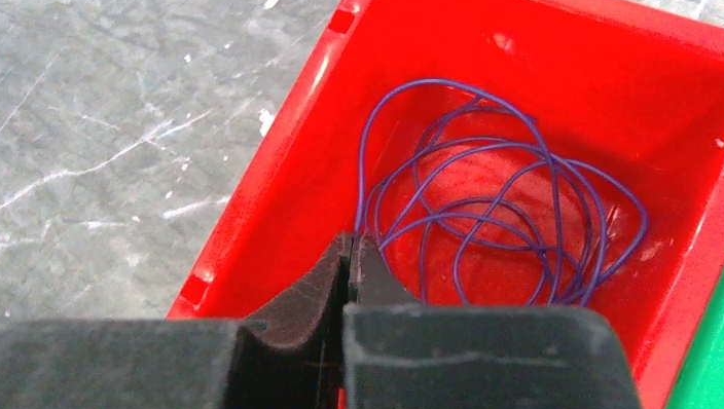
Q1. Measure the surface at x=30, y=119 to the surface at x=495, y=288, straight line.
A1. They're about 10.5 inches apart.

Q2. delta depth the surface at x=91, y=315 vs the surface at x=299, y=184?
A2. Depth difference is 3.1 inches.

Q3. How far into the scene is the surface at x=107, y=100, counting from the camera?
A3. Depth: 9.6 inches.

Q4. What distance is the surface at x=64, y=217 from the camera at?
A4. 9.3 inches, roughly.

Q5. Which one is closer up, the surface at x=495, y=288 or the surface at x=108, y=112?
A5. The surface at x=495, y=288 is nearer.

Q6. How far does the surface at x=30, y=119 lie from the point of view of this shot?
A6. Estimated at 10.0 inches.

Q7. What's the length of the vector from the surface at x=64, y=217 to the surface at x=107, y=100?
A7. They're about 2.6 inches apart.

